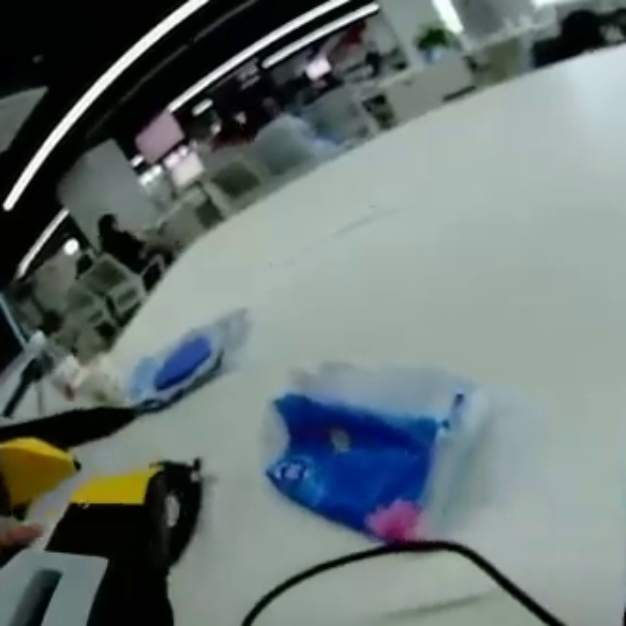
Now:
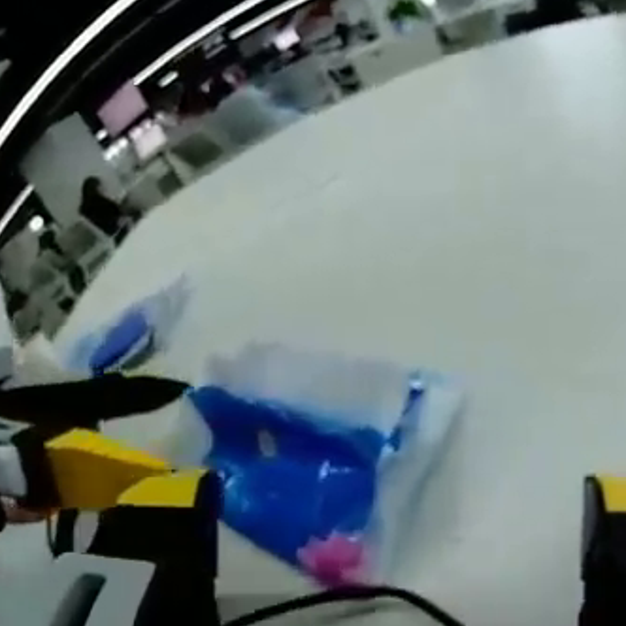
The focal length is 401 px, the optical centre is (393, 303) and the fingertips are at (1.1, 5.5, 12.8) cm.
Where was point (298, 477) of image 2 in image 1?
[368, 465]
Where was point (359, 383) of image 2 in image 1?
[417, 388]
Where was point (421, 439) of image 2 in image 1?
[462, 435]
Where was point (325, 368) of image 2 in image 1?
[390, 378]
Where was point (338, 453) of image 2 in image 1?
[401, 443]
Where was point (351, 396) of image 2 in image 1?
[410, 399]
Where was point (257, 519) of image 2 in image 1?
[332, 499]
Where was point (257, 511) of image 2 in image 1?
[332, 494]
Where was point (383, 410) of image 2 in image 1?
[435, 409]
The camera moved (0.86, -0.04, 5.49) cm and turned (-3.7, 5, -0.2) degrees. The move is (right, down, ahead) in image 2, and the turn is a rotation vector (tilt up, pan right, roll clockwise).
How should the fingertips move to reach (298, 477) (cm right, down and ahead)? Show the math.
Match in image 1: (368, 465)
Lens distortion: too large to triangulate
Estimated depth ≈ 16.7 cm
Right of the camera ≈ -4.3 cm
Down from the camera ≈ 8.0 cm
Offset = (right, down, depth) − fingertips = (-4.3, 8.0, 16.7) − (1.1, 5.5, 12.8) = (-5.4, 2.5, 3.9) cm
If I closed now, would that point be between the fingertips? no
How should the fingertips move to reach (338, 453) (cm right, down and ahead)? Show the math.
Match in image 1: (401, 443)
Lens distortion: small
Corrected for the turn = (401, 443) rotated by (3.7, -5, 0.2) degrees = (366, 415)
Parallax in y = 415 − 453 = -38 px
Pixels from centre = 415 − 303 = 112 px
Depth = (focal length × move down − pixels from centre × move ahead) ÷ parallax = (401 × (-0.04) − 112 × 5.49) ÷ (-38) = (-16.04 − 614.88) ÷ (-38) = -630.92 ÷ (-38) = 16.6 cm
Right of the camera ≈ -2.4 cm
Down from the camera ≈ 6.6 cm
Offset = (right, down, depth) − fingertips = (-2.4, 6.6, 16.6) − (1.1, 5.5, 12.8) = (-3.5, 1.1, 3.8) cm
If I closed now, would that point be between the fingertips? no
